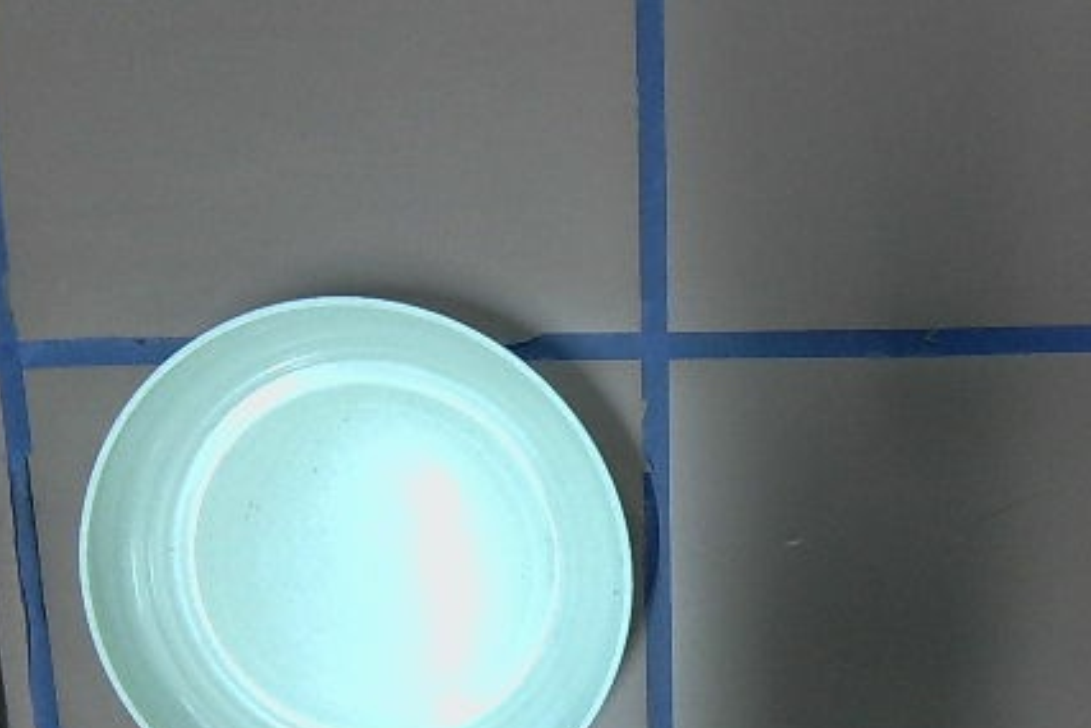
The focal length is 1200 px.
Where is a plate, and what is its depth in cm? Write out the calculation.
Position in the image: (356, 545)
Edge pixels: (85, 598), (625, 529)
Span in the image = sqrt((625 - 85)**2 + (598 - 529)**2) = 544 px
True span ~ 19.5 cm
Depth = focal length * true span / span in the image = 1200 * 19.5 / 544 = 43.0 cm
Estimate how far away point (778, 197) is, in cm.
42.0
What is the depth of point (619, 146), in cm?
41.8
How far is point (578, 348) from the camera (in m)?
0.431
